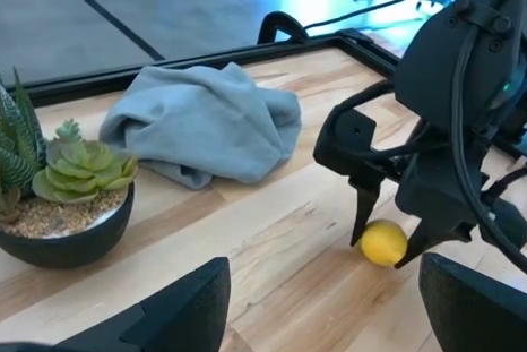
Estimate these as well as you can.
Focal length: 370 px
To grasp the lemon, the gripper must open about 0.042 m.
